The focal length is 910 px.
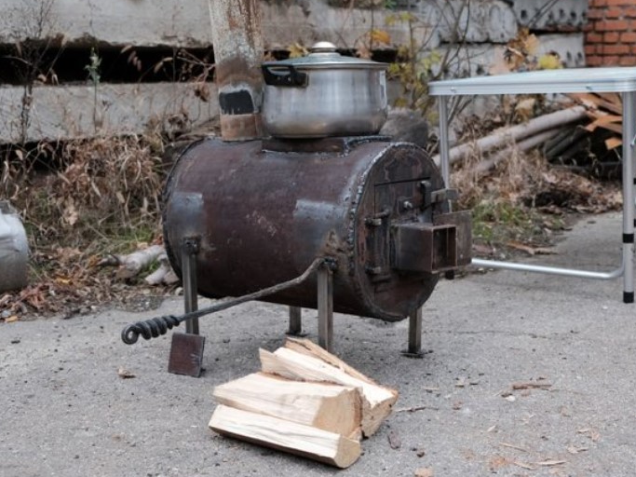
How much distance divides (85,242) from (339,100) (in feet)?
8.34

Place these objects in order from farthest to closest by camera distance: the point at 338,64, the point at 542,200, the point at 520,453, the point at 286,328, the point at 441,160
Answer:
the point at 542,200
the point at 441,160
the point at 286,328
the point at 338,64
the point at 520,453

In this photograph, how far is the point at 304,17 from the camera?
275 inches

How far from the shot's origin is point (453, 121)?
773cm

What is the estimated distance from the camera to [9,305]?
4.57 metres

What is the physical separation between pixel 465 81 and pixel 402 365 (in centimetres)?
175

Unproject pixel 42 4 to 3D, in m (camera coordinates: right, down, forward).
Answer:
(-1.65, -1.40, 5.46)

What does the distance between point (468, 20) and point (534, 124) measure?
43.7 inches

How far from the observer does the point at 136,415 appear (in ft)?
10.5

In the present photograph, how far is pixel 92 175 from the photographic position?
552 centimetres

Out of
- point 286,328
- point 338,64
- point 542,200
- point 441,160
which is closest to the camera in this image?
point 338,64

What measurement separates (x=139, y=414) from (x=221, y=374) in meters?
0.49

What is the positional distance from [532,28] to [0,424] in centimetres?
706

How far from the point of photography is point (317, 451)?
8.85ft

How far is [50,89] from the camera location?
5.61 metres

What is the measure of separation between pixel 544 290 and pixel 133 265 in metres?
2.22

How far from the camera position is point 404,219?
11.1 feet

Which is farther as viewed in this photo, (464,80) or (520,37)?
(520,37)

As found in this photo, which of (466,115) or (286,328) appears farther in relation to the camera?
(466,115)

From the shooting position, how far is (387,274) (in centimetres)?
332

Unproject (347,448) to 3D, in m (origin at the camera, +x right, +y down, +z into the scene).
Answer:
(0.09, 0.63, 2.72)

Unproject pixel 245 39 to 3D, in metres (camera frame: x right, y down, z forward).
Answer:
(-0.36, -0.99, 4.54)

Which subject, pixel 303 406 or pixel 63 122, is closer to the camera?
pixel 303 406
